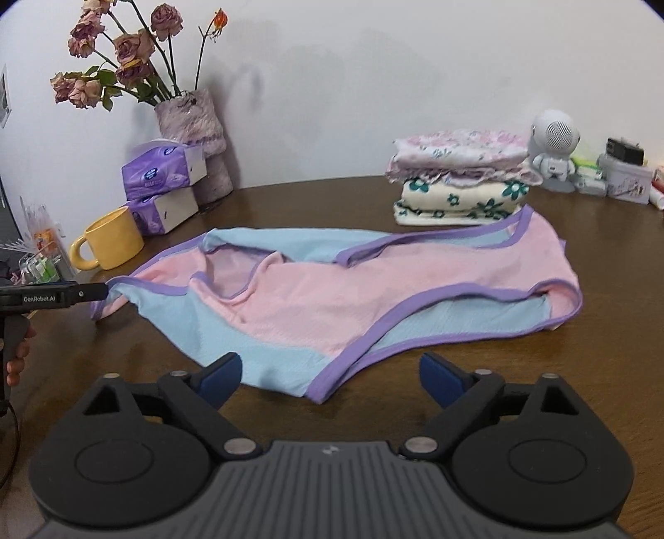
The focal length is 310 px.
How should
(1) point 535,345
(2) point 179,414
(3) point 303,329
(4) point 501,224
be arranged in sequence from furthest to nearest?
1. (4) point 501,224
2. (3) point 303,329
3. (1) point 535,345
4. (2) point 179,414

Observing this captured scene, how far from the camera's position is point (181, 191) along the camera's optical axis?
512 millimetres

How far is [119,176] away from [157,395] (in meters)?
1.034

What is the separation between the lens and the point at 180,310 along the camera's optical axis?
0.926 ft

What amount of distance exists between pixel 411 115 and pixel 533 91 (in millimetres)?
231

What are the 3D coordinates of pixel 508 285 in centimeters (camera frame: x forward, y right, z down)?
(21.9, 14.1, 0.4)

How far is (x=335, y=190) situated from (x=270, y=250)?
234 mm

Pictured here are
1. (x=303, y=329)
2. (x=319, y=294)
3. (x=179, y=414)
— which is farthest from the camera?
(x=319, y=294)

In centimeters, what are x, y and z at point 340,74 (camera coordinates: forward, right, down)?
(47.1, 1.6, -37.3)

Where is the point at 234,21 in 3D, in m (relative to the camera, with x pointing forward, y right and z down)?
(0.447, -0.200, -0.532)

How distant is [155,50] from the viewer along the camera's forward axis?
0.383 meters

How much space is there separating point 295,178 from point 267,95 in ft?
0.617

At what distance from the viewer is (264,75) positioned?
50.9 centimetres

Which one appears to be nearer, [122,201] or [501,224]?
[501,224]

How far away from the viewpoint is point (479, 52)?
36.8 cm

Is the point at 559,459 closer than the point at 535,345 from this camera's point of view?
Yes

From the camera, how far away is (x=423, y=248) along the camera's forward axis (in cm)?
28.0

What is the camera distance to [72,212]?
3.370 ft

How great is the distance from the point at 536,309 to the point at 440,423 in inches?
6.96

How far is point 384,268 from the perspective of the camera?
261mm

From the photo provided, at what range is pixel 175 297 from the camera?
30.2cm

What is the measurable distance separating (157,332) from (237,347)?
106 millimetres

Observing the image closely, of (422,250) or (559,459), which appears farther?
(422,250)
